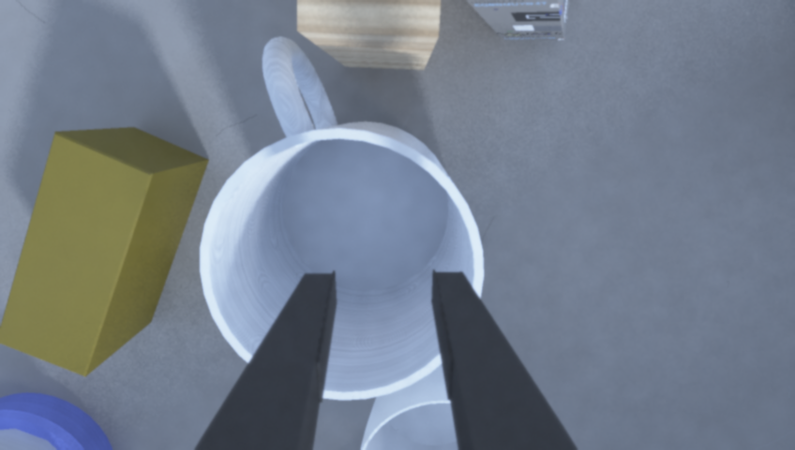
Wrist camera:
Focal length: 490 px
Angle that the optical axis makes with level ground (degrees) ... 77
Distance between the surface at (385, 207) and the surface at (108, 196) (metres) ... 0.12
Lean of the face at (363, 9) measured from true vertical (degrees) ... 90
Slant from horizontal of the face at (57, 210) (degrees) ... 0
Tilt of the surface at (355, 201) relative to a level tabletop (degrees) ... 0
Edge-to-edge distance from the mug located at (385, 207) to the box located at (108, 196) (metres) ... 0.04
